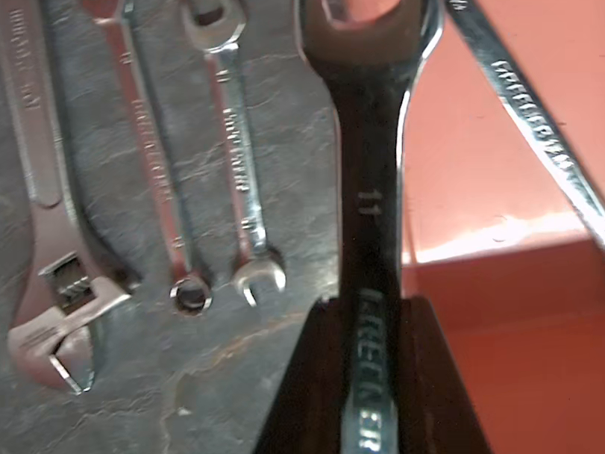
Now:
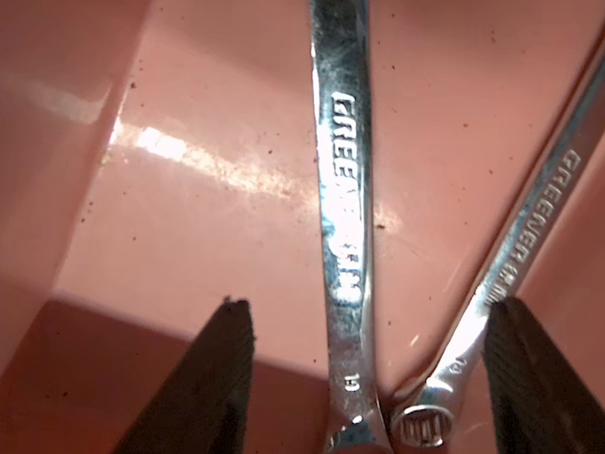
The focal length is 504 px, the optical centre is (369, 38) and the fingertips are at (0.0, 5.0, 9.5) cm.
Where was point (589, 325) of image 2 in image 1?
out of view
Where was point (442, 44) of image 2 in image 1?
[530, 7]
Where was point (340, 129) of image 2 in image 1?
[507, 80]
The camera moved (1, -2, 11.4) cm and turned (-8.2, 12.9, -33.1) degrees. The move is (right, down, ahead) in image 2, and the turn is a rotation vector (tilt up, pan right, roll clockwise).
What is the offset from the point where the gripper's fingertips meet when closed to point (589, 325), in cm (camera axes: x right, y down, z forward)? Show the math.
In image 1: out of view, so can't triangulate
Depth ~ 14.6 cm
Right of the camera ~ 6.4 cm
Down from the camera ~ 7.8 cm
Offset = (right, down, depth) - fingertips = (6.4, 7.8, 14.6) - (0.0, 5.0, 9.5) = (6.4, 2.8, 5.1) cm
Would the fingertips close on that exact spot? no
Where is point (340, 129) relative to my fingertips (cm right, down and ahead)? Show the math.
In image 1: (507, 80)
Lens distortion: small
Corrected for the turn = (507, 80) rotated by (8.2, -12.9, 33.1) degrees = (372, 46)
Shift in y = 46 - 129 = -83 px
Pixels from centre = 46 - 38 = 8 px
Depth = (focal length * move down - pixels from centre * move ahead) / shift = (504 * (-2) - 8 * 11.4) / (-83) = (-1008 - 91.2) / (-83) = -1099.2 / (-83) = 13.2 cm
Right of the camera ~ -0.8 cm
Down from the camera ~ 2.2 cm
Offset = (right, down, depth) - fingertips = (-0.8, 2.2, 13.2) - (0.0, 5.0, 9.5) = (-0.8, -2.8, 3.7) cm
Would the fingertips close on that exact spot? no
